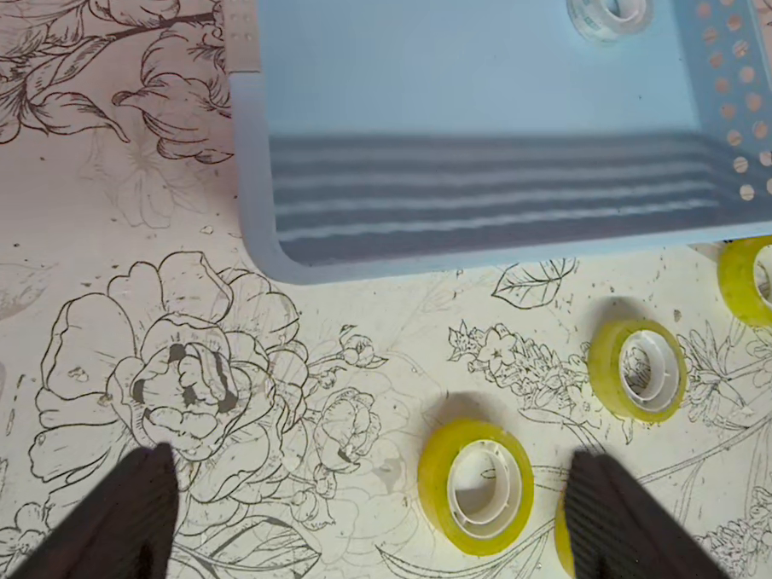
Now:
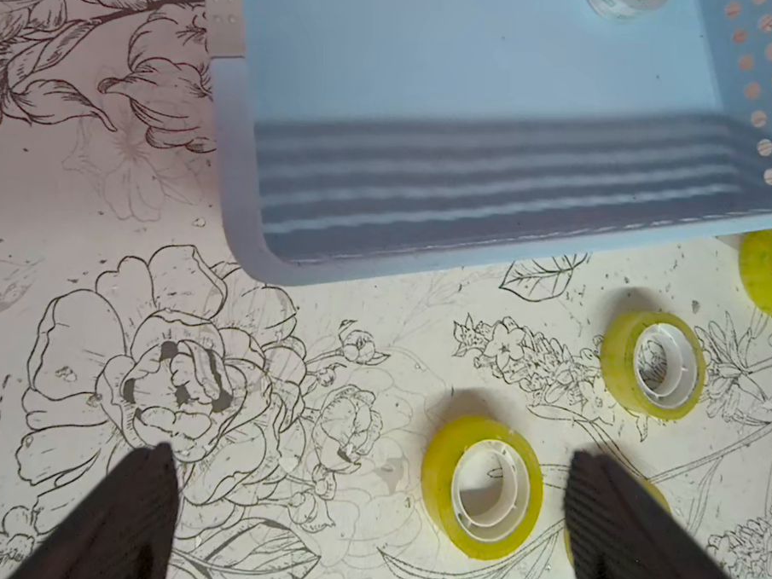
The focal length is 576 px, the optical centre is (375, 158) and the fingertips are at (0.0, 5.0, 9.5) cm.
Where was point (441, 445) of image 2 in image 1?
[437, 446]
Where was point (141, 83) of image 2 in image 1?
[153, 96]
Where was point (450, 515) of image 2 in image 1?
[446, 513]
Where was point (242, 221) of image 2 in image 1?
[259, 226]
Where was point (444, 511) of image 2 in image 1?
[440, 509]
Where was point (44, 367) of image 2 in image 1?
[58, 368]
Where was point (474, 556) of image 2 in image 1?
[469, 553]
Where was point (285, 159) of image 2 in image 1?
[293, 171]
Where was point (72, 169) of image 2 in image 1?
[86, 177]
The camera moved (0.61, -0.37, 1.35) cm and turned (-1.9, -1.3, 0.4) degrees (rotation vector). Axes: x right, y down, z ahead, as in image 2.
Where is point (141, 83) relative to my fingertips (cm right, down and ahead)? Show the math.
Same point in image 1: (153, 96)
Lens distortion: small
Without the rotation = (153, 96) rotated by (1.9, 1.3, -0.4) degrees = (167, 79)
Parallax in x = 167 - 141 = 26 px
Pixels from centre = 167 - 375 = -208 px
Depth = (focal length * move right - pixels from centre * move ahead) / parallax = (576 * 0.61 - (-208) * 1.35) / 26 = (351.36 - (-280.8)) / 26 = 632.16 / 26 = 24.3 cm
Right of the camera ~ -9.9 cm
Down from the camera ~ -3.0 cm
Offset = (right, down, depth) - fingertips = (-9.9, -3.0, 24.3) - (0.0, 5.0, 9.5) = (-9.9, -8.0, 14.8) cm
If I closed now, would that point be between the fingertips? no
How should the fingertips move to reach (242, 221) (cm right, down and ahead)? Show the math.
Same point in image 1: (259, 226)
Lens distortion: small
Without the rotation = (259, 226) rotated by (1.9, 1.3, -0.4) degrees = (273, 207)
Parallax in x = 273 - 242 = 31 px
Pixels from centre = 273 - 375 = -102 px
Depth = (focal length * move right - pixels from centre * move ahead) / parallax = (576 * 0.61 - (-102) * 1.35) / 31 = (351.36 - (-137.7)) / 31 = 489.06 / 31 = 15.8 cm
Right of the camera = (x - centre x) * depth / focal length = (242 - 375) * 15.8 / 576 = -3.6 cm
Down from the camera = (y - centre y) * depth / focal length = (221 - 158) * 15.8 / 576 = 1.7 cm
Offset = (right, down, depth) - fingertips = (-3.6, 1.7, 15.8) - (0.0, 5.0, 9.5) = (-3.6, -3.3, 6.3) cm
If I closed now, would that point be between the fingertips? no
